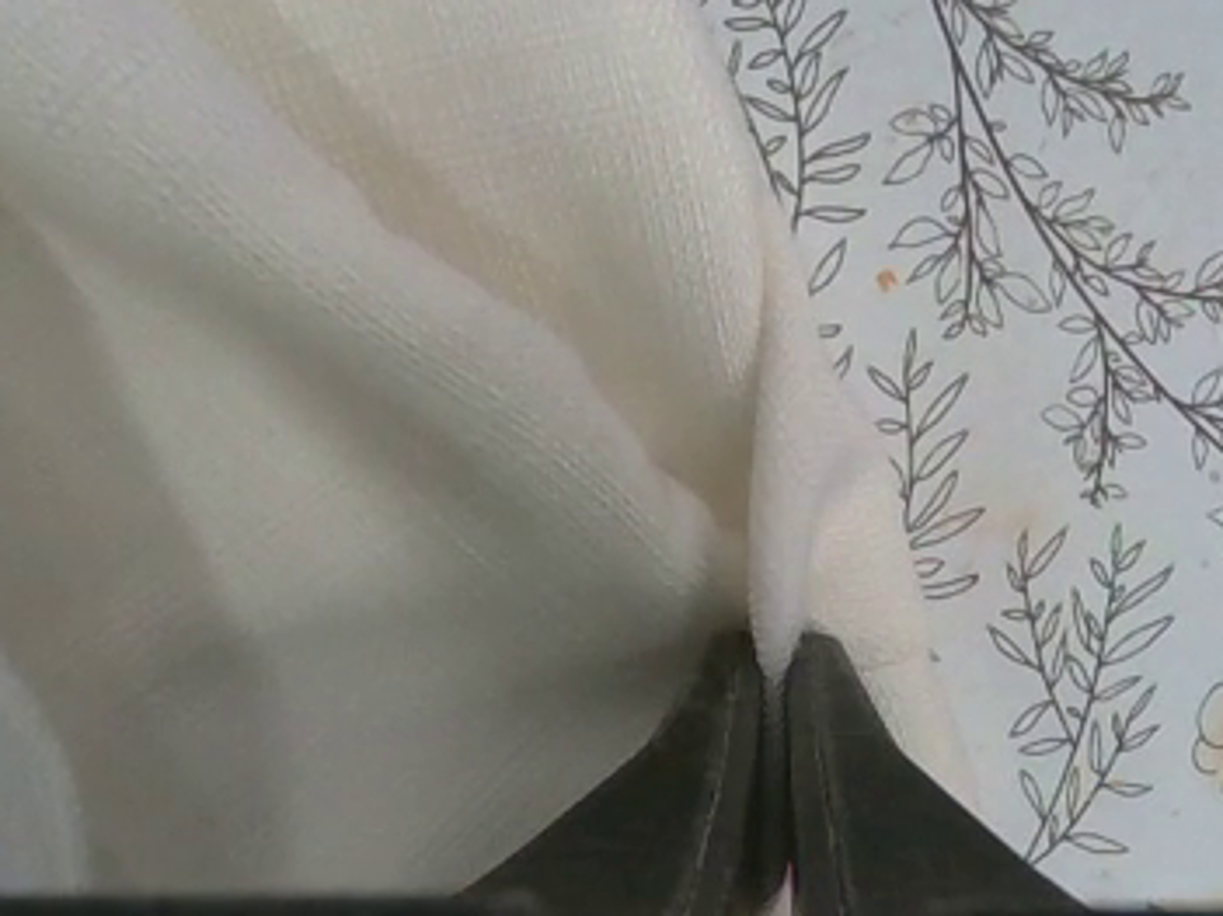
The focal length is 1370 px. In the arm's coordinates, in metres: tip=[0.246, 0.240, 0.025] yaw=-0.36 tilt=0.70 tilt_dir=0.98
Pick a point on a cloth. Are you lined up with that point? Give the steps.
Cloth: at (256, 395)
Going straight down, the gripper lands at: (757, 638)
Gap right in the picture ≈ -0.052 m
Gap up in the picture ≈ 0.032 m
Picture right, in the arm's axes = (cos(yaw), sin(yaw)) = (cos(-0.36), sin(-0.36)) = (0.936, -0.352)
Picture up, in the arm's axes = (-sin(yaw), cos(yaw)) = (0.352, 0.936)
Move = gap right · picture right + gap up · picture up = -0.052 · (0.936, -0.352) + 0.032 · (0.352, 0.936) = (-0.037, 0.048) m
Target = tip + move = (0.246, 0.240) + (-0.037, 0.048) = (0.209, 0.288) m
Length of the move = √((-0.037)² + 0.048²) = 0.061 m
Lined up (within 0.02 m)? 0.061 ≥ 0.02, so no
